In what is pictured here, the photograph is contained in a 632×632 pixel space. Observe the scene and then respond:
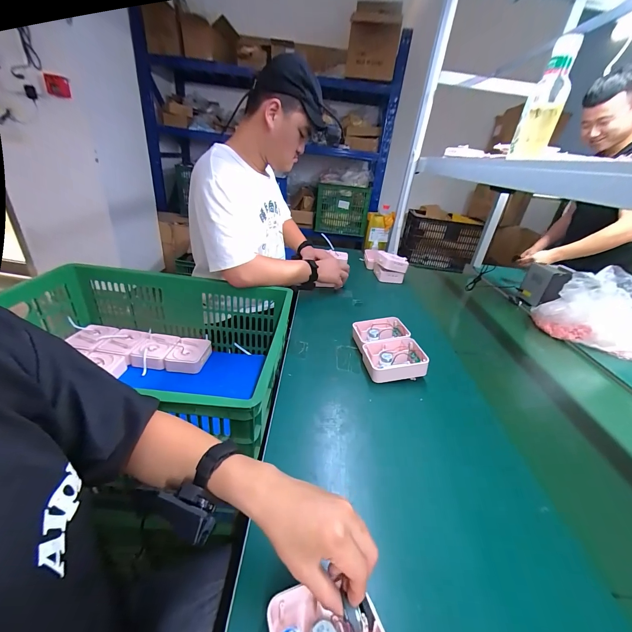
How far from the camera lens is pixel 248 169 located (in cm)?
85.4

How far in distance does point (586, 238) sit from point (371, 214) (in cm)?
87.8

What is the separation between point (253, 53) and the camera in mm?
2084

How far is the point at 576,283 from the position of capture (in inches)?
32.49

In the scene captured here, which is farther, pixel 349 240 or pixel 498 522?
pixel 349 240

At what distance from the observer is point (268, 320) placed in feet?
2.916

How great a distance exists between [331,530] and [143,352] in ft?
2.578

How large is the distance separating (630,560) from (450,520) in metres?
0.225

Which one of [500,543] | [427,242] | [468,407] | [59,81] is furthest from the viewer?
[427,242]

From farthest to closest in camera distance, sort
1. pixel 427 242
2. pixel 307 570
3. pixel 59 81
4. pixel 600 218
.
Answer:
pixel 427 242
pixel 59 81
pixel 600 218
pixel 307 570

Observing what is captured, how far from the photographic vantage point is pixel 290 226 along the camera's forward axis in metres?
1.252

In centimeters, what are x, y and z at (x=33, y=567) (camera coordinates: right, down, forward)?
(-18.7, 16.7, 19.2)

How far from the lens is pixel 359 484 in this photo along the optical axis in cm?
45.3

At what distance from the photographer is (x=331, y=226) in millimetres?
2566

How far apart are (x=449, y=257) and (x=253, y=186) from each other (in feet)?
6.811

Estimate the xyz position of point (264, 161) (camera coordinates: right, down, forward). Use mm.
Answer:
(-165, -500, 937)

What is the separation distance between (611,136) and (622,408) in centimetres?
115.6

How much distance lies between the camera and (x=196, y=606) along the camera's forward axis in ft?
1.392

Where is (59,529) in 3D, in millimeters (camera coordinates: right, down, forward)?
(-197, 164, 222)

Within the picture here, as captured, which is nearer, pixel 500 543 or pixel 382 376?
pixel 500 543

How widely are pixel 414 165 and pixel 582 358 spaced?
3.168ft

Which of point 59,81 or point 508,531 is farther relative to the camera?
point 59,81

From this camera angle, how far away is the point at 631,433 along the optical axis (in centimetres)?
68.2
